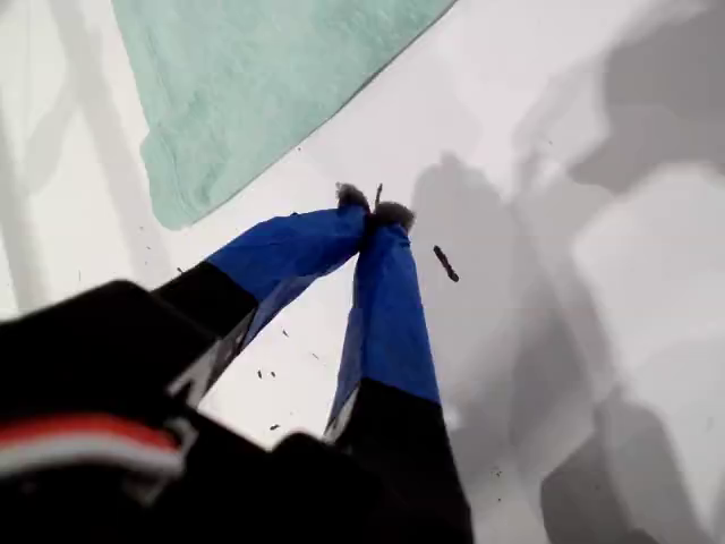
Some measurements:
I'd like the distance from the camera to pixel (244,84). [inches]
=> 9.9 in
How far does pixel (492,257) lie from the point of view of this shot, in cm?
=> 19.2 cm
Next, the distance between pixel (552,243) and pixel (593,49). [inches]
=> 2.4 in
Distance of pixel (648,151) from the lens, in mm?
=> 164 mm
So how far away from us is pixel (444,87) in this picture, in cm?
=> 19.8 cm
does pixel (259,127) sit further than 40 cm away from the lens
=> no
